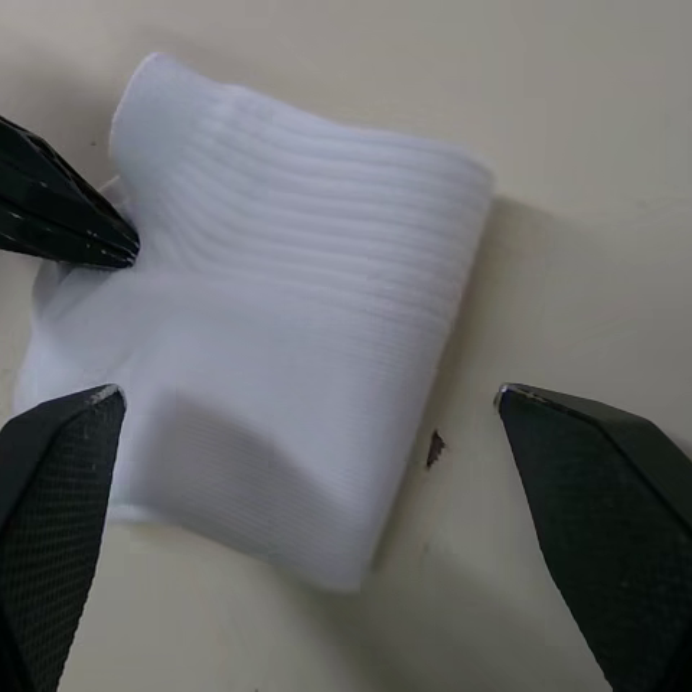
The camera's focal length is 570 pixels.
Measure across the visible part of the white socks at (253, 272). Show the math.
True size ≈ 9.2 cm
Opposite edges: (172, 522), (306, 112)
Apparent size = √((306 - 172)² + (522 - 112)²) = 431 px
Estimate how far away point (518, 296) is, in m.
0.105
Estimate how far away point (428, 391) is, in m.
0.105
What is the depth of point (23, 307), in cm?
18.1
